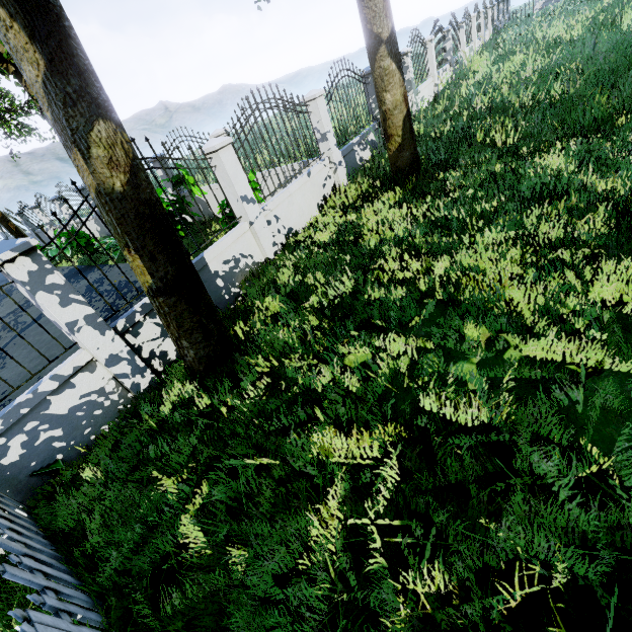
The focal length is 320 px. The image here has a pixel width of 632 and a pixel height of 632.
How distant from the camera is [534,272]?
359 centimetres

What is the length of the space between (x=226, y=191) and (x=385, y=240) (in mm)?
2906

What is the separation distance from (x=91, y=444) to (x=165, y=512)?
1875 millimetres

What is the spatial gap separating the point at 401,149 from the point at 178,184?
5.86m

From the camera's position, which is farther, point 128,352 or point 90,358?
point 128,352

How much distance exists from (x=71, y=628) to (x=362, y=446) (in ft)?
6.85

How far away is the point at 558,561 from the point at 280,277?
4654 millimetres

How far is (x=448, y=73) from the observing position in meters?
15.6

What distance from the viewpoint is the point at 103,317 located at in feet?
26.5

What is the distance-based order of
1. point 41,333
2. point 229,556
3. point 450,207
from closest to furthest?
1. point 229,556
2. point 450,207
3. point 41,333

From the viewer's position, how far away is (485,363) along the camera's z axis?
329cm

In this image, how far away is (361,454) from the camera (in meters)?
2.79

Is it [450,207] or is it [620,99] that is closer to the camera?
[450,207]

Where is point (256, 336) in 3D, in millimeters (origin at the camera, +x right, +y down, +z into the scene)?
(-801, 276, 4369)

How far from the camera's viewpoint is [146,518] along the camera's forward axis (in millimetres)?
2827

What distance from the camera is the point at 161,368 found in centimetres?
481

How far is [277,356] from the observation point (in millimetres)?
3815

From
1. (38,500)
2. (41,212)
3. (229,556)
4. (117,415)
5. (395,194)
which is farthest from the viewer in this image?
(41,212)

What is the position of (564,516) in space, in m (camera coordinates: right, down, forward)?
(1.46, 1.17, 1.92)

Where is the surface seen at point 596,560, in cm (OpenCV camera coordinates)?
(157, 137, 185)

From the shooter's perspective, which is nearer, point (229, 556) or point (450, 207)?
point (229, 556)

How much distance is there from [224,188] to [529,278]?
15.8 ft

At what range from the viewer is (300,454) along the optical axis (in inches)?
110
